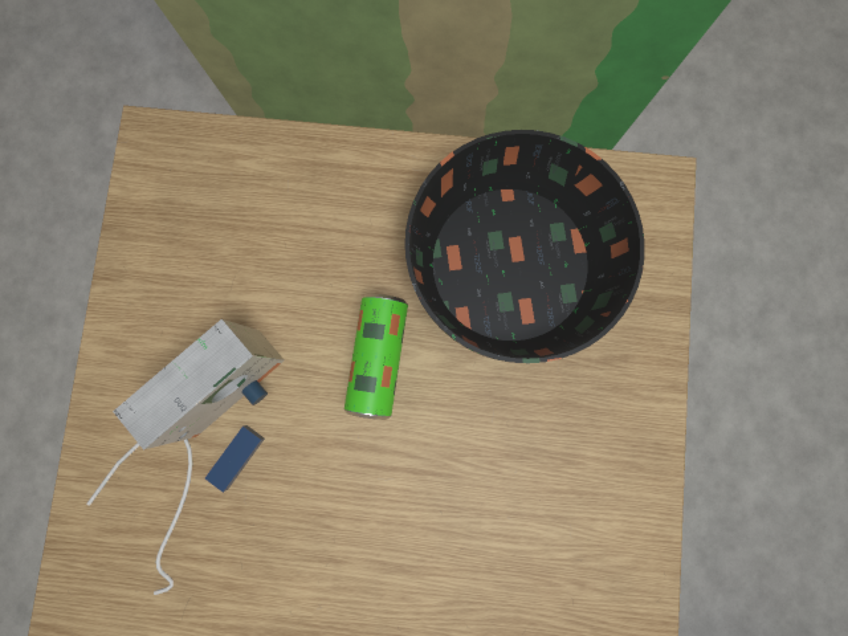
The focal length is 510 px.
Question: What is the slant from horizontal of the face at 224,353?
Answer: 0°

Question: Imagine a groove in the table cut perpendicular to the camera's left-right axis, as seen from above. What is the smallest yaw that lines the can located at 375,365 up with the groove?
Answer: 11°

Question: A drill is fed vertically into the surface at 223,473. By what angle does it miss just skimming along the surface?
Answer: 90°

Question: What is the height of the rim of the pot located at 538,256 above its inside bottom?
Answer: 3.6 inches

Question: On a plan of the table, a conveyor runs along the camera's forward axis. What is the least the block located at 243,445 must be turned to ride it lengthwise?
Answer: 38°

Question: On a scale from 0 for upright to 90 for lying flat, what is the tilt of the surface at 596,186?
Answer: 11°

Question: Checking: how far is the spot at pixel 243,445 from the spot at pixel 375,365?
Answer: 7.1 inches

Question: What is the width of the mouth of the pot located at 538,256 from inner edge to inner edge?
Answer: 9.1 inches

